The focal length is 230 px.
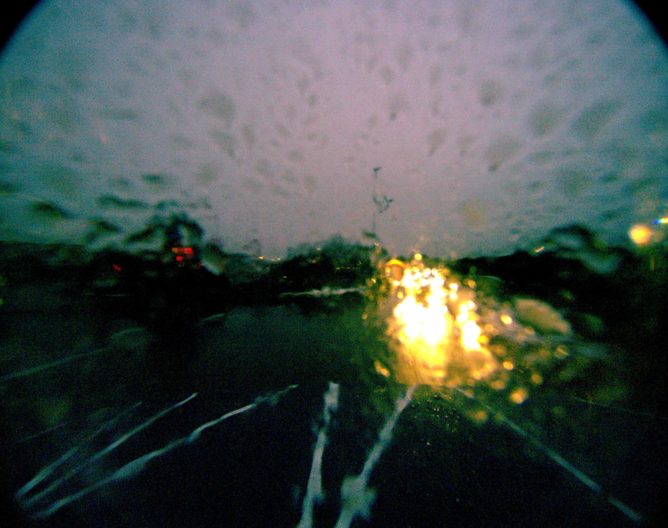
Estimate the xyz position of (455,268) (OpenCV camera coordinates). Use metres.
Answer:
(20.09, 0.29, 39.20)

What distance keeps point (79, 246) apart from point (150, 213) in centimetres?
2024

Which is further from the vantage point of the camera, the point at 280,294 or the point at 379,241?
the point at 379,241

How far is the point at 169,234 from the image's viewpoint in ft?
45.3

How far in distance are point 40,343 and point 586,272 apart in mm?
15100

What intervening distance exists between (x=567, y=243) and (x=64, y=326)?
88402 mm

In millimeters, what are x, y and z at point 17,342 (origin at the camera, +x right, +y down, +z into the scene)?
(-7957, 1885, 5866)

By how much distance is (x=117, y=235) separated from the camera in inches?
813

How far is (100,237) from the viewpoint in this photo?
1944 centimetres

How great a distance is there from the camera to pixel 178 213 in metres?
14.7

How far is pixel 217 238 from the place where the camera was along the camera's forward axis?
32.8 meters

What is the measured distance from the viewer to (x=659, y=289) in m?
2.39

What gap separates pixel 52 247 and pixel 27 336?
9303cm

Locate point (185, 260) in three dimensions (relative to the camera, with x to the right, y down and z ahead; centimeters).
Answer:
(-922, -40, 1446)

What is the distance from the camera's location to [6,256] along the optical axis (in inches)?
2128

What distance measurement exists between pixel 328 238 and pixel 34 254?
3036 inches

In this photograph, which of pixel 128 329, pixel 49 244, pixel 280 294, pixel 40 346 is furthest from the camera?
pixel 49 244

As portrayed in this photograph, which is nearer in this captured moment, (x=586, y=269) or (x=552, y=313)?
(x=552, y=313)

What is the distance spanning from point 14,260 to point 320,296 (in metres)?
85.5

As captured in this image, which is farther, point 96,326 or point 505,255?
point 505,255

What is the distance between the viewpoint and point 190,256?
50.4 feet

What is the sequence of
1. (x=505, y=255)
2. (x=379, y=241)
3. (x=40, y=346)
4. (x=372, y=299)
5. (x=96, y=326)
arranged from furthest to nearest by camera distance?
(x=505, y=255) > (x=379, y=241) > (x=372, y=299) > (x=96, y=326) > (x=40, y=346)

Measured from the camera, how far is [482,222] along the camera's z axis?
29736 mm
